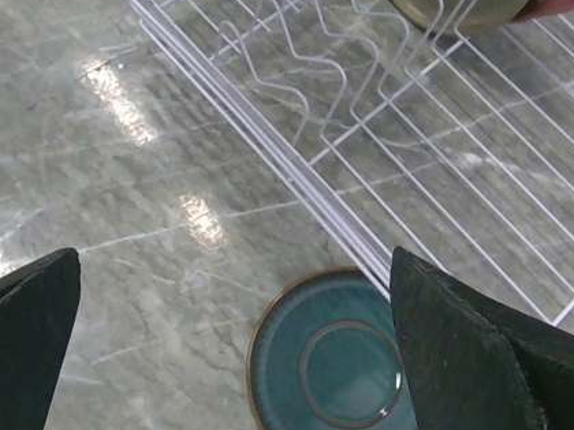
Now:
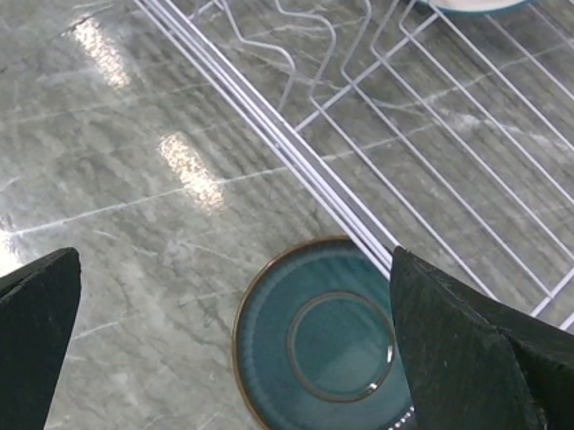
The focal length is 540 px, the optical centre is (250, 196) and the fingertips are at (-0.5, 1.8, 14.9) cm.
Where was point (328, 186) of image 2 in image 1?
[339, 217]
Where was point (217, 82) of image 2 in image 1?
[234, 120]
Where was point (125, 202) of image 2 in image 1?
[144, 232]
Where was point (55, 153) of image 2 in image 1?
[79, 185]
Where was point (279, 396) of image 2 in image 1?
[291, 422]
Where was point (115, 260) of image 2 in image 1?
[134, 287]
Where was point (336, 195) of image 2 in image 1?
[347, 226]
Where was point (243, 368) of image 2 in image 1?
[257, 394]
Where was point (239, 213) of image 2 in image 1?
[254, 244]
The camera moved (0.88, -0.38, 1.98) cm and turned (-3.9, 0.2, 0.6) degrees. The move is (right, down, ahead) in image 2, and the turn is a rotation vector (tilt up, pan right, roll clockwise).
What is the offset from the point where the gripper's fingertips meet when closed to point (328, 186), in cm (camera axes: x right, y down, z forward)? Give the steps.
Same point in image 1: (339, 217)
Lens distortion: small
With the camera's turn undone = (339, 217) rotated by (3.9, -0.2, -0.6) degrees = (337, 179)
Parallax in x = 337 − 328 = 9 px, too small to triangulate
Estimated depth ≈ 37.0 cm
Right of the camera = (x − centre x) × depth ÷ focal length = (328 − 250) × 37.0 ÷ 540 = 5.3 cm
Down from the camera = (y − centre y) × depth ÷ focal length = (186 − 196) × 37.0 ÷ 540 = -0.7 cm
Offset = (right, down, depth) − fingertips = (5.3, -0.7, 37.0) − (-0.5, 1.8, 14.9) = (5.8, -2.5, 22.1) cm
Between the fingers? no
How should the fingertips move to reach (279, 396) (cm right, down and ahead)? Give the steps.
Same point in image 1: (291, 422)
Lens distortion: small
With the camera's turn undone = (291, 422) rotated by (3.9, -0.2, -0.6) degrees = (290, 379)
Parallax in y = 379 − 396 = -17 px
Pixels from centre = 379 − 196 = 183 px
Depth = (focal length × move down − pixels from centre × move ahead) ÷ parallax = (540 × (-0.38) − 183 × 1.98) ÷ (-17) = (-205.2 − 362.34) ÷ (-17) = -567.54 ÷ (-17) = 33.4 cm
Right of the camera = (x − centre x) × depth ÷ focal length = (279 − 250) × 33.4 ÷ 540 = 1.8 cm
Down from the camera = (y − centre y) × depth ÷ focal length = (396 − 196) × 33.4 ÷ 540 = 12.4 cm
Offset = (right, down, depth) − fingertips = (1.8, 12.4, 33.4) − (-0.5, 1.8, 14.9) = (2.3, 10.6, 18.5) cm
Between the fingers? no
